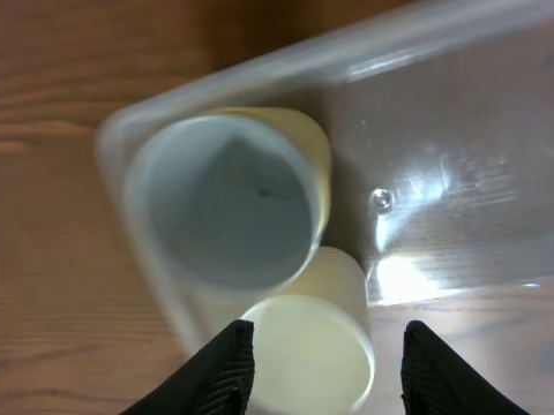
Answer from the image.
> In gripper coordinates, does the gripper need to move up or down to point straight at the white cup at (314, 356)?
Down.
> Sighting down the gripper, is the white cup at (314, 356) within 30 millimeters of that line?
No.
